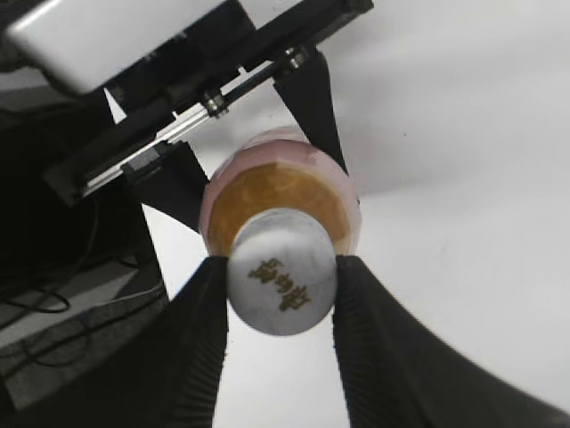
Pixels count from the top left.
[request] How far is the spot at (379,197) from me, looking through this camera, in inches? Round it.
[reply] It's roughly 13 inches from the lens.
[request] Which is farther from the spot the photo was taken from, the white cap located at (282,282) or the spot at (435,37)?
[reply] The spot at (435,37) is deeper.
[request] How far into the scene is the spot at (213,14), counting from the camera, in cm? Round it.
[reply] It's 15 centimeters away.
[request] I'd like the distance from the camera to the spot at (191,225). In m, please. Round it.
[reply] About 0.19 meters from the camera.
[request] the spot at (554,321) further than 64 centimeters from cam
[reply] no
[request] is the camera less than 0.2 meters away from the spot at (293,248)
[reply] yes
